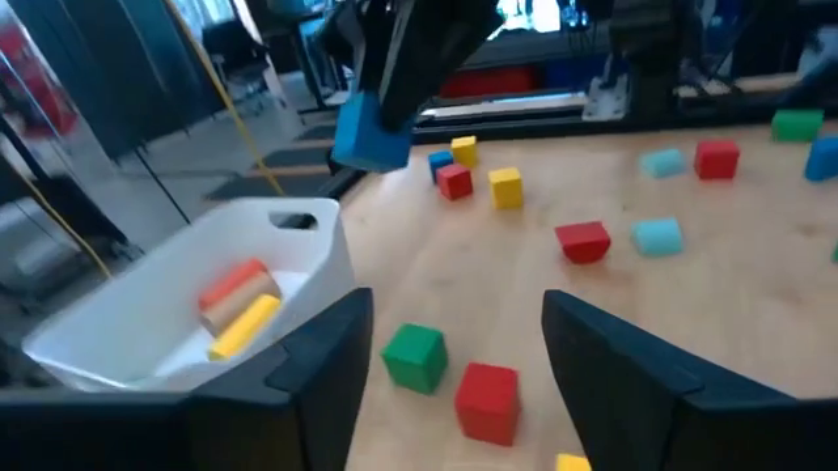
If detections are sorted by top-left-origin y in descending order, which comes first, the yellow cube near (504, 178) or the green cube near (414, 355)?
The green cube

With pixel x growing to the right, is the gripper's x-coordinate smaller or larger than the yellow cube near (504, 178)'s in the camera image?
Smaller

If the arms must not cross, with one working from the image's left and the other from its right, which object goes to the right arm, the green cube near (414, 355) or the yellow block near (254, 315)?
The green cube

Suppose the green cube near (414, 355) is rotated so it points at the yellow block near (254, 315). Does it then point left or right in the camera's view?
Left

